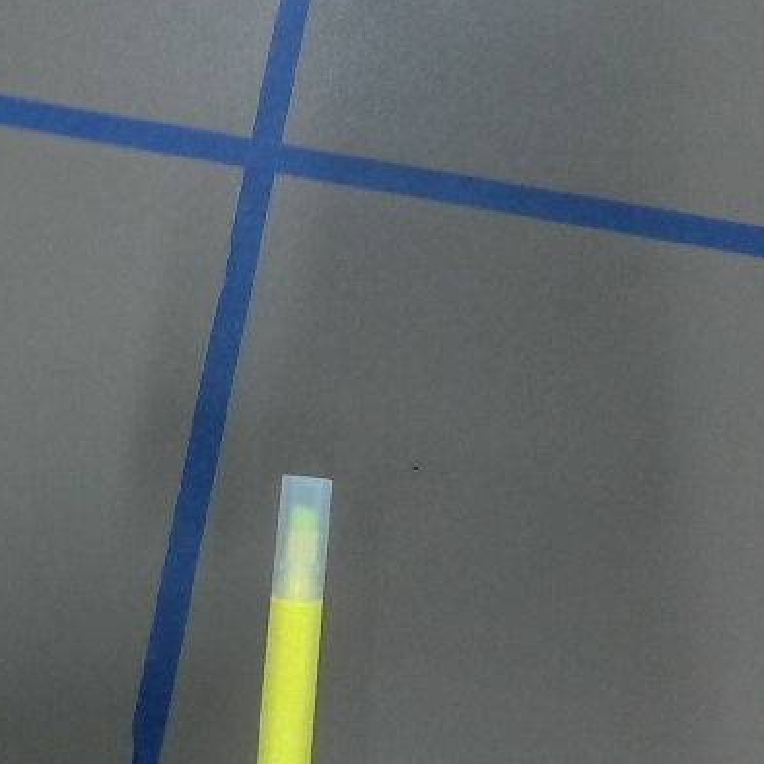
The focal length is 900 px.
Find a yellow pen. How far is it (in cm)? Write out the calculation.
Position in the image: (290, 687)
Opposite edges: (267, 644), (317, 648)
Apparent size = √((317 - 267)² + (648 - 644)²) = 50 px
True size ≈ 1.5 cm
Depth = focal length × true size / apparent size = 900 × 1.5 / 50 = 27.0 cm
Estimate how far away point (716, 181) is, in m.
0.293
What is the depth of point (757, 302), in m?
0.287
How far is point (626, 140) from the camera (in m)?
0.295
